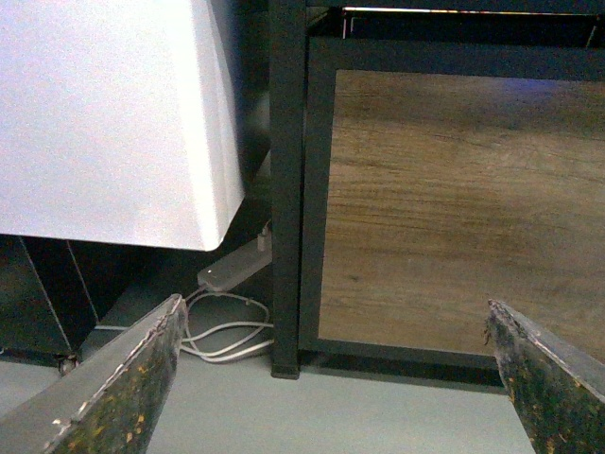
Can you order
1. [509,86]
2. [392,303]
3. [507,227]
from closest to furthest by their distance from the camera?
[509,86], [507,227], [392,303]

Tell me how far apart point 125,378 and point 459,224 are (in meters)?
0.459

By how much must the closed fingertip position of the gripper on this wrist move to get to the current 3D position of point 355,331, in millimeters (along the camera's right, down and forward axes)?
(78, 141, 508)

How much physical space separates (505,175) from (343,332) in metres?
0.338

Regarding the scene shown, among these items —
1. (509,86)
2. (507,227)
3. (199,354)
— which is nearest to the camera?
(509,86)

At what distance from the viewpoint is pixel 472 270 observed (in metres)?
0.502

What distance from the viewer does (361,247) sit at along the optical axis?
0.506m

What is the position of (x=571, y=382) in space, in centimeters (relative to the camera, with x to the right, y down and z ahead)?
(5.2, 2.9, 7.1)

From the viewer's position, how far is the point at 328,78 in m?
0.394

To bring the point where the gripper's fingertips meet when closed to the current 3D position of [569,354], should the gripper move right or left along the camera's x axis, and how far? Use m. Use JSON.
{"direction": "right", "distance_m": 0.046}

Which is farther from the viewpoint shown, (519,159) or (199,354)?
(199,354)

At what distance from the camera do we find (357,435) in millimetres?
611

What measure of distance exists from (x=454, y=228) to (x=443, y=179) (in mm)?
71

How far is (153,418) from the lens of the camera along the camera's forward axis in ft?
0.275

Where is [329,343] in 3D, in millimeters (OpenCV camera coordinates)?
(46, 191, 638)

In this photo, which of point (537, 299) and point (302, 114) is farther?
point (537, 299)

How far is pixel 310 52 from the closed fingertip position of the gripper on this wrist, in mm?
347

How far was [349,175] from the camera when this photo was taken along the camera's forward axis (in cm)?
45.0

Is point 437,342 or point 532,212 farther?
point 437,342

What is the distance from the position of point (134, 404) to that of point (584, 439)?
0.086 meters

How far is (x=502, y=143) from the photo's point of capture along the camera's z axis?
40.7 cm

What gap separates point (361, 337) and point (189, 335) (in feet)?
1.194

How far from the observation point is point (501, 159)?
0.416 metres

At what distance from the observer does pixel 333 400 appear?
0.659 m

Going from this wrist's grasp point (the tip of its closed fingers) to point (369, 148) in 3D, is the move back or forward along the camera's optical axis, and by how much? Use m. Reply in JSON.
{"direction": "forward", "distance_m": 0.327}

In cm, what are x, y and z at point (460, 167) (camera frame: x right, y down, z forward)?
(18.0, -7.2, 42.7)
